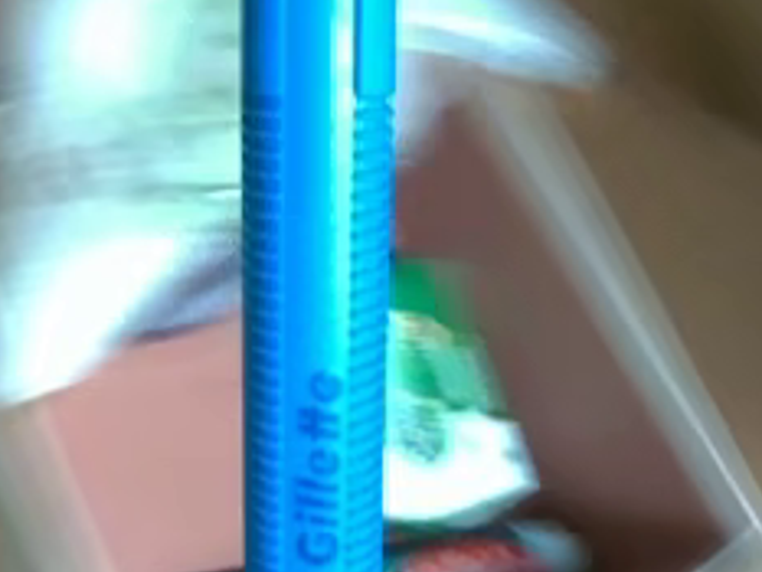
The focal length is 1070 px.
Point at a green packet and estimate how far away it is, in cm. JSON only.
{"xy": [456, 442], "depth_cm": 35.4}
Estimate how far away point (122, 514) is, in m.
0.327
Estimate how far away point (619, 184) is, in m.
0.481
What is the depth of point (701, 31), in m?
0.556
